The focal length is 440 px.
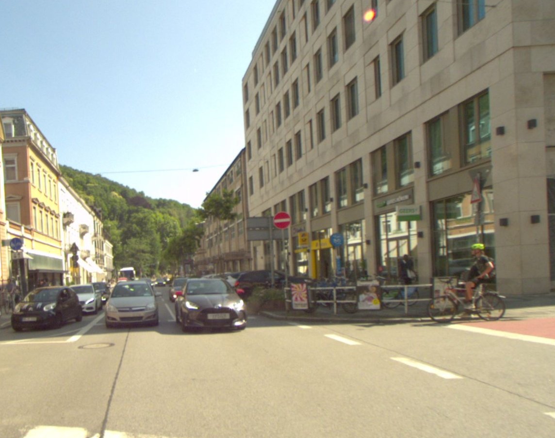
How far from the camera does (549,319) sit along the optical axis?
1383 centimetres

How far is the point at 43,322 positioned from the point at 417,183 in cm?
1860

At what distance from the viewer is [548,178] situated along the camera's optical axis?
62.8 feet

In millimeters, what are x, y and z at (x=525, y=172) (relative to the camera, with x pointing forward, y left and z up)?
(18775, -7979, 1395)

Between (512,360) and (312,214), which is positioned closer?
(512,360)

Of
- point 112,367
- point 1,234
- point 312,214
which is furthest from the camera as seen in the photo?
point 312,214

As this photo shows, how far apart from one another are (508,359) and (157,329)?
27.8 feet

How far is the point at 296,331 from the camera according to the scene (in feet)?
39.7

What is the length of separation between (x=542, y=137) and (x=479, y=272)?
797 cm

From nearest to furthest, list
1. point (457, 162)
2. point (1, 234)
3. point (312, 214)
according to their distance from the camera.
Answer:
point (457, 162)
point (1, 234)
point (312, 214)

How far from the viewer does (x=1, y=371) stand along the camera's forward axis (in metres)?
6.99

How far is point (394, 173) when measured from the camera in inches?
1033

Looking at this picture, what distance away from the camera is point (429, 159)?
2371 cm

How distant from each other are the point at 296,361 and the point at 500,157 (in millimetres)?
14220

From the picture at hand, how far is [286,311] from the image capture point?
15.9 meters

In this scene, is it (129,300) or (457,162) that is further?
(457,162)

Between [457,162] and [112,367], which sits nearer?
[112,367]

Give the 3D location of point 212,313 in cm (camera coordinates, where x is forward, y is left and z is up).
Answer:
(1188, 183, -257)

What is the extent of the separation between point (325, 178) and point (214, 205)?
28.9 feet

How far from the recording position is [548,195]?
18942 millimetres

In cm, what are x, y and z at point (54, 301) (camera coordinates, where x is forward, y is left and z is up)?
(1390, 782, -280)

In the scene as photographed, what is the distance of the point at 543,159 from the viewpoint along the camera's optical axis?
1897 cm

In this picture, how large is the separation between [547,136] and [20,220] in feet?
117
